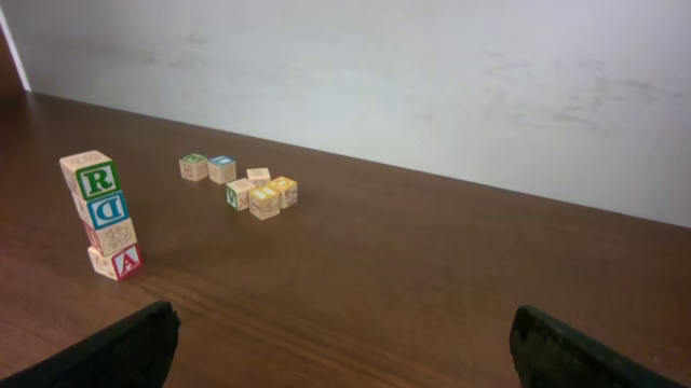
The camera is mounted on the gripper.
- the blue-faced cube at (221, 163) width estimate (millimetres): 39
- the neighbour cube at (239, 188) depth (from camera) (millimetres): 455
